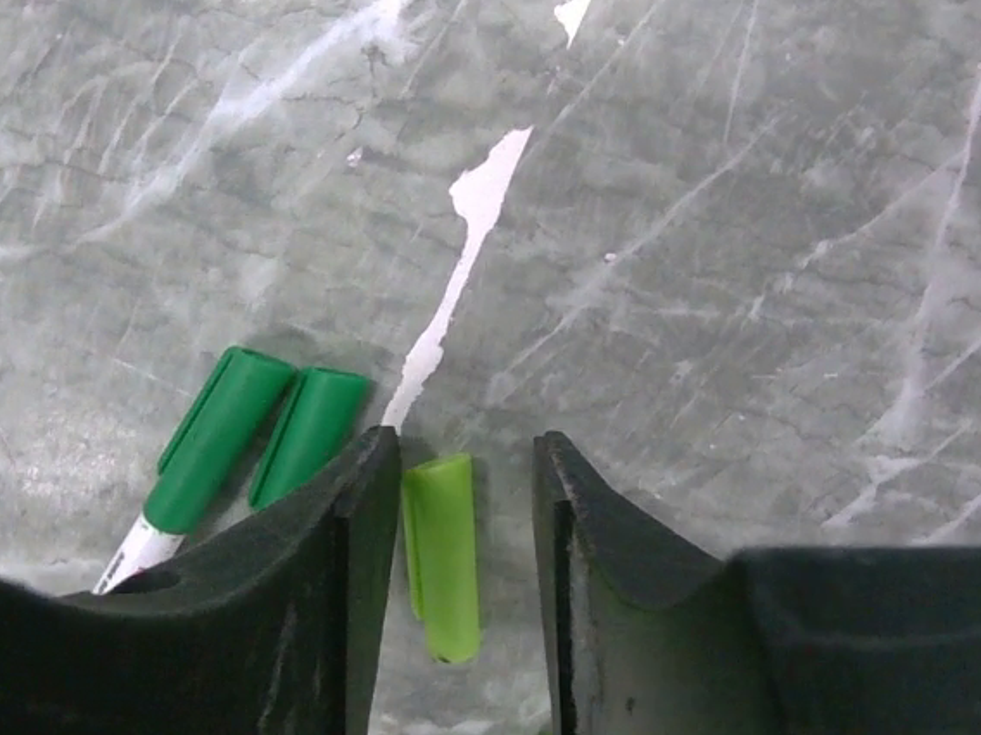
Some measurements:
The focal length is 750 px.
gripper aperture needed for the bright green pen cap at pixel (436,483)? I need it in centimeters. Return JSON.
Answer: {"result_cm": 1.4}
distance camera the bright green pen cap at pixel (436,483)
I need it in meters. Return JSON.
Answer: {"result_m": 0.149}
